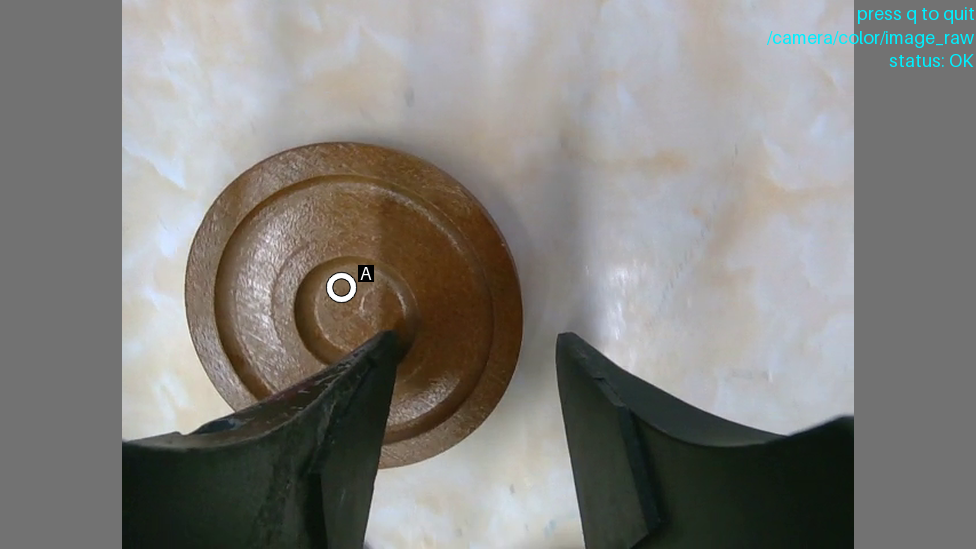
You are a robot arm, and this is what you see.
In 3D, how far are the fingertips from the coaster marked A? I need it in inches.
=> 1.9 in
